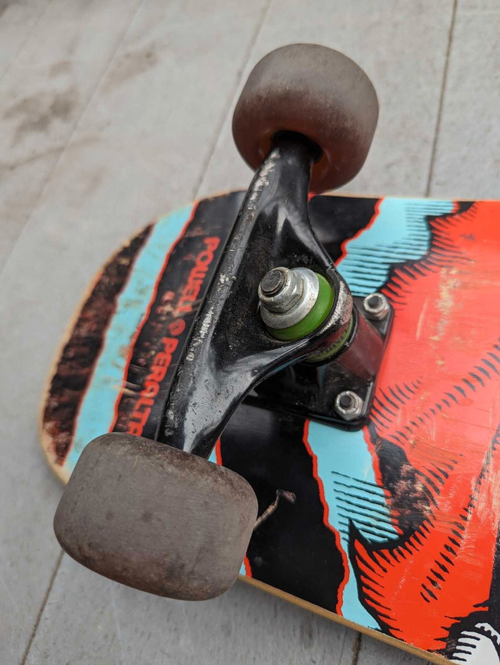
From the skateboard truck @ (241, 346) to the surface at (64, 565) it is 20.1 cm.
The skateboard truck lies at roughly 30.0 cm from the camera.
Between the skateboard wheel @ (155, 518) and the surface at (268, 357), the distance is 6.9 cm.
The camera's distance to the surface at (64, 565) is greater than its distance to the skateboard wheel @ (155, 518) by 18.3 cm.
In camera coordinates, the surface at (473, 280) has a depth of 35.8 cm.
